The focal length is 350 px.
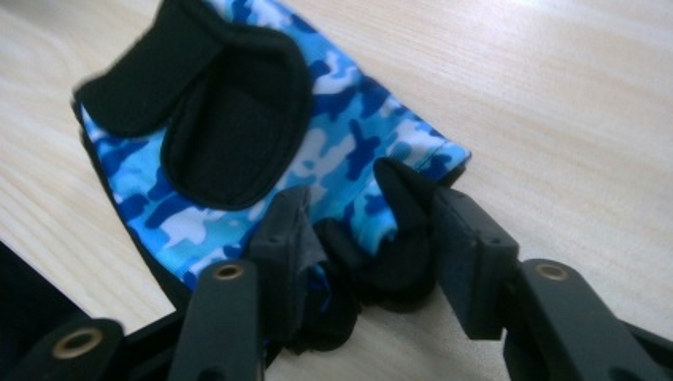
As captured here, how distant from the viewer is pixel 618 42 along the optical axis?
0.446 feet

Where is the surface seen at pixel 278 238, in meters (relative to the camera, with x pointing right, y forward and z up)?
(-0.012, 0.070, -0.010)

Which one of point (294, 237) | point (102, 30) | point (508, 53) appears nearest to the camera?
point (294, 237)

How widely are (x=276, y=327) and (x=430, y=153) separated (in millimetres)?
62

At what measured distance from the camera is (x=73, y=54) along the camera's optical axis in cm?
16.0

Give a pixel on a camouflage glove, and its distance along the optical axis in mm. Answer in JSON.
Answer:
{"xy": [318, 143], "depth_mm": 108}

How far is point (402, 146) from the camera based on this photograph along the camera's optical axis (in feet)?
0.33

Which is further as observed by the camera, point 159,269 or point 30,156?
point 30,156

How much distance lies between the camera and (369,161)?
10.1 centimetres

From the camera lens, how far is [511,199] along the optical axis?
116 millimetres

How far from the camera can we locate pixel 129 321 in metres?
0.11

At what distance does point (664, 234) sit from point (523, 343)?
0.08 m

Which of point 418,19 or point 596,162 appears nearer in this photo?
point 596,162

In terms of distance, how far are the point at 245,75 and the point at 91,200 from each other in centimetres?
7.6

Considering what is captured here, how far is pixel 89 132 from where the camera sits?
0.14m

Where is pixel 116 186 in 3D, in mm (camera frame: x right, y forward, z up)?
(-74, 116, 1)

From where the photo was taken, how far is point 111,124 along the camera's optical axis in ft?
0.41
